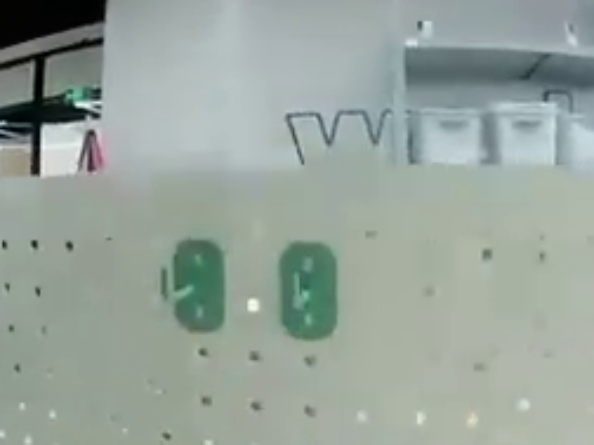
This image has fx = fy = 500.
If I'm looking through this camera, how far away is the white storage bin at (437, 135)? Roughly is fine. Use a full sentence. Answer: Along the camera's viewing axis, the white storage bin at (437, 135) is 1928mm out.
